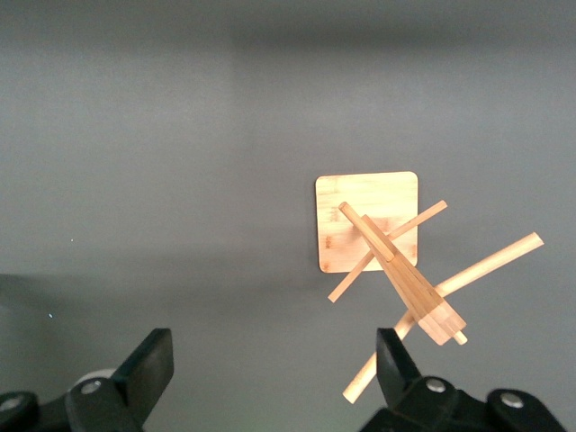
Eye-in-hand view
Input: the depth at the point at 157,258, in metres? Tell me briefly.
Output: Along the camera's viewing axis, the point at 157,258 is 0.599m out.
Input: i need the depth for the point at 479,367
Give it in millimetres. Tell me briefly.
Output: Relative to the camera, the point at 479,367 sits at a depth of 615mm.
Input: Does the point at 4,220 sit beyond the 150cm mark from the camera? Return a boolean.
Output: false
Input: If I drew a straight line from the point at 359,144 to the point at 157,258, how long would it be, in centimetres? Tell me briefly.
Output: distance from the point at 359,144 to the point at 157,258 is roughly 38.9cm
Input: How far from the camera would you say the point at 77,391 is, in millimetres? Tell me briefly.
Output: The point at 77,391 has a depth from the camera of 104mm.
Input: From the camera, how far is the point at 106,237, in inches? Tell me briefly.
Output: The camera sees the point at 106,237 at a depth of 23.5in.
